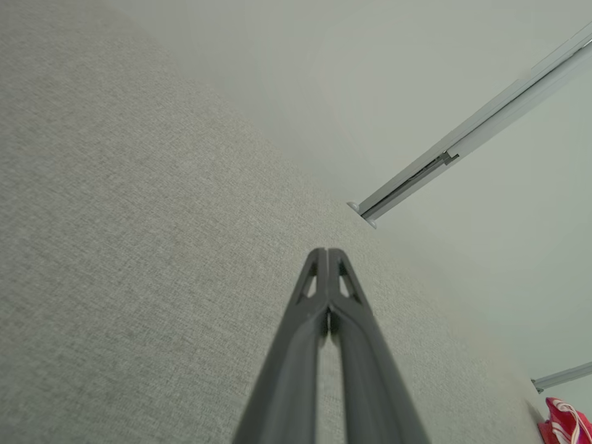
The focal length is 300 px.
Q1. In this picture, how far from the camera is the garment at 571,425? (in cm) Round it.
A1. ~40 cm

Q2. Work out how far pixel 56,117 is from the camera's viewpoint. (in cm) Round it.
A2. ~21 cm

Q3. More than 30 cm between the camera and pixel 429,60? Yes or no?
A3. yes

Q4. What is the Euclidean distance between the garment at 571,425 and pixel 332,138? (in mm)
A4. ~710 mm

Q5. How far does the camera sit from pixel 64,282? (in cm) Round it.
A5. ~16 cm

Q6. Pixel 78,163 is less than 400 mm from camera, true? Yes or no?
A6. yes

